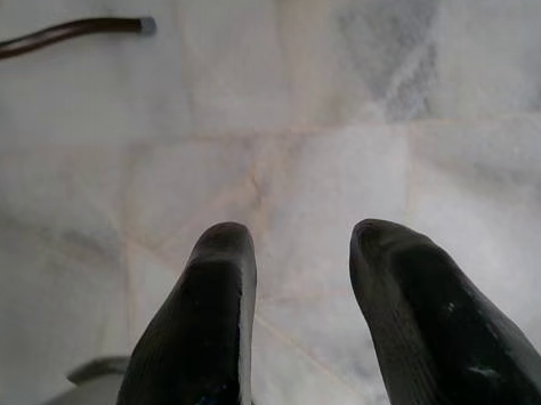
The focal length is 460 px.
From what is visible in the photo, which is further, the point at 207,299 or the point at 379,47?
the point at 379,47

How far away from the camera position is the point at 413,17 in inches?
28.23

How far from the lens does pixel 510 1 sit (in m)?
0.72

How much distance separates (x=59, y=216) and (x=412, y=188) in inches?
20.77

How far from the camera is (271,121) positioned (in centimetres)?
69.4

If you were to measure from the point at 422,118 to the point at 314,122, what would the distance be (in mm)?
163

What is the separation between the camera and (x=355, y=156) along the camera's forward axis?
27.08 inches

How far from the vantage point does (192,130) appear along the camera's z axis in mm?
692

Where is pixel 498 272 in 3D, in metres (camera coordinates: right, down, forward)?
(0.328, 0.101, 0.671)

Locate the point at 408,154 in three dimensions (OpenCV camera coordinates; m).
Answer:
(0.204, -0.071, 0.689)

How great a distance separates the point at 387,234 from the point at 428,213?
62.9 cm

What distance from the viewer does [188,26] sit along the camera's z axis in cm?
71.8

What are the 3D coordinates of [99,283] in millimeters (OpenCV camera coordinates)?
(-251, 119, 663)

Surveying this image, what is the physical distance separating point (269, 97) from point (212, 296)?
65.6 centimetres

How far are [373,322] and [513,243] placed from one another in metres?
0.68

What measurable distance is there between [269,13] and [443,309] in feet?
2.39

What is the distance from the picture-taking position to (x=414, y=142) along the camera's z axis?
691 mm

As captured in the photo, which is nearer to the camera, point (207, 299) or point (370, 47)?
point (207, 299)

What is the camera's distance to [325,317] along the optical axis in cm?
65.7

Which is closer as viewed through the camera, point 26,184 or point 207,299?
point 207,299

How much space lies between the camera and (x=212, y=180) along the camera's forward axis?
682mm
